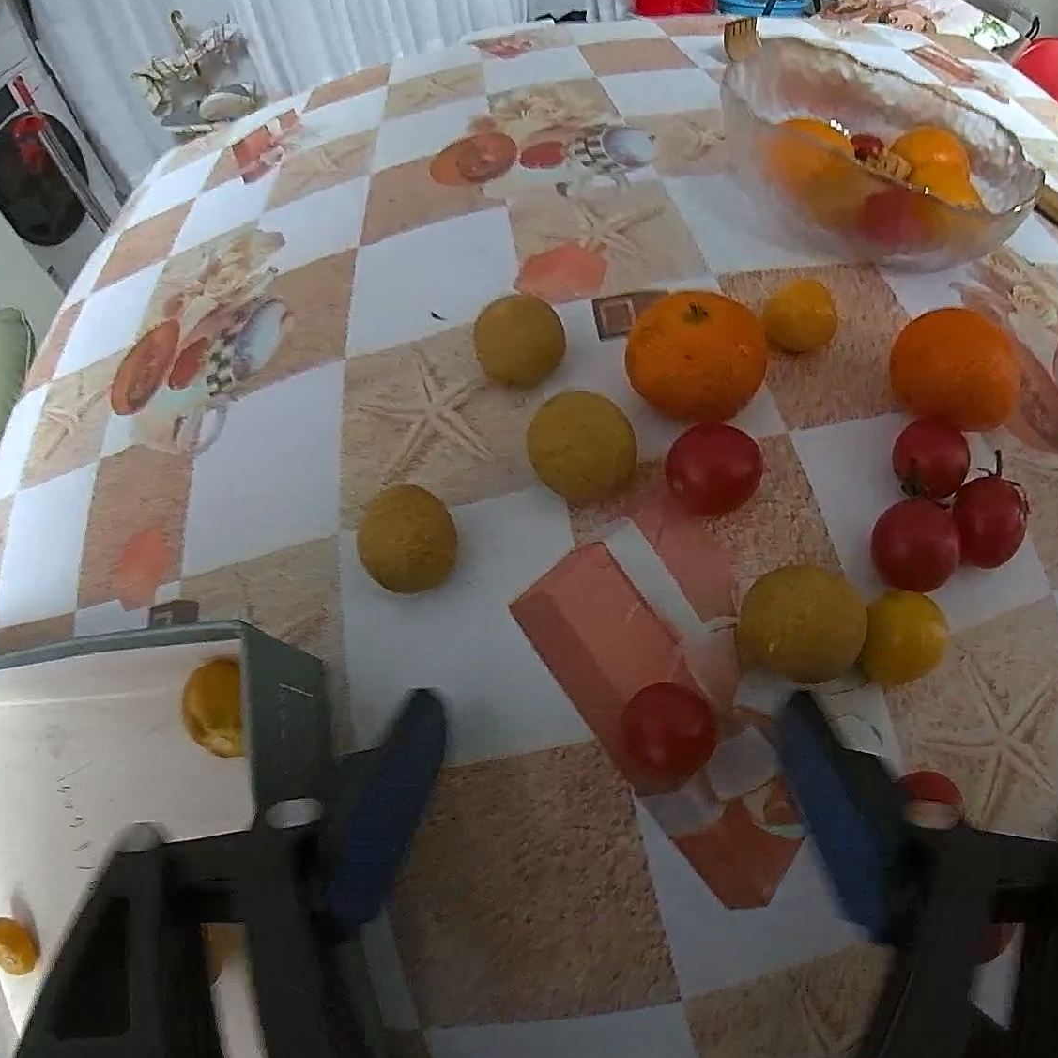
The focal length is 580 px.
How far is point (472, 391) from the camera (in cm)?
16.5
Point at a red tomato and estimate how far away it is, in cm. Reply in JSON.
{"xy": [667, 738], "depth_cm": 11.1}
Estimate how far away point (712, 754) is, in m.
0.123
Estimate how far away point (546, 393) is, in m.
0.162
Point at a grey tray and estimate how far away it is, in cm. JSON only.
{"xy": [283, 713], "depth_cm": 10.5}
